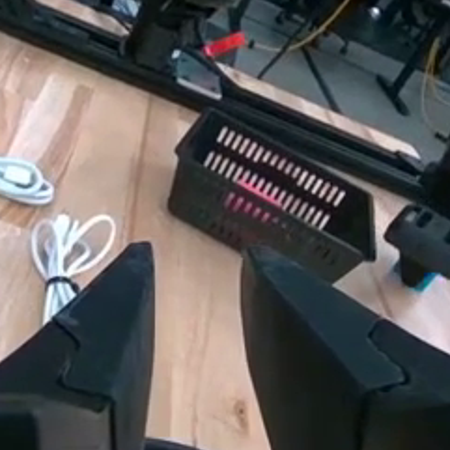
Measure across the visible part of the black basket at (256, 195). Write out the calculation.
Physical span: about 15.6 cm
Edge pixels: (178, 154), (372, 258)
Span in pixels = sqrt((372 - 178)^2 + (258 - 154)^2) = 220 px
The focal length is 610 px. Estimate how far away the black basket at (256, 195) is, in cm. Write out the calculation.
Distance = focal length * physical span / span in pixels = 610 * 15.6 / 220 = 43.3 cm
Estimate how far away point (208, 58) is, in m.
0.65
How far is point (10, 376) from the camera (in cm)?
6.2
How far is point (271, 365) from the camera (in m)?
0.09
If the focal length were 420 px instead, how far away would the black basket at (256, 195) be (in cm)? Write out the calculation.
Distance = focal length * physical span / span in pixels = 420 * 15.6 / 220 = 29.8 cm
